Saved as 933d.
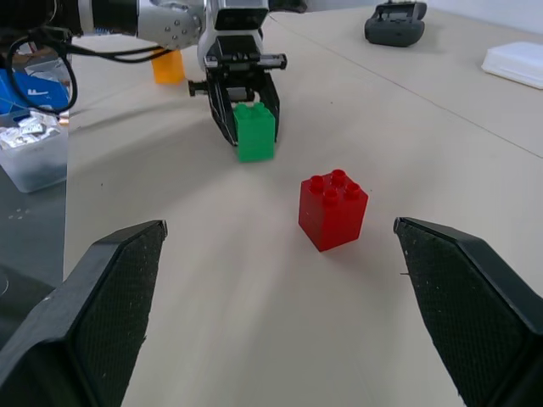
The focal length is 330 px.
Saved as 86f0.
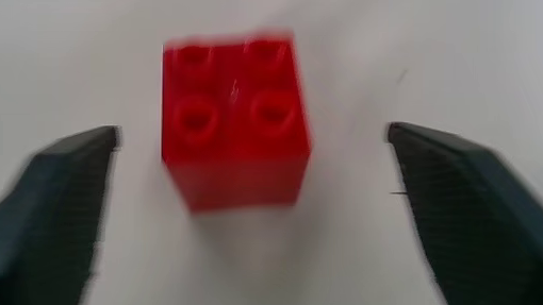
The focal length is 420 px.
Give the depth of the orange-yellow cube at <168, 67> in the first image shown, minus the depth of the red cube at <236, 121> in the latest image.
327mm
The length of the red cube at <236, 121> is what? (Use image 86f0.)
48mm
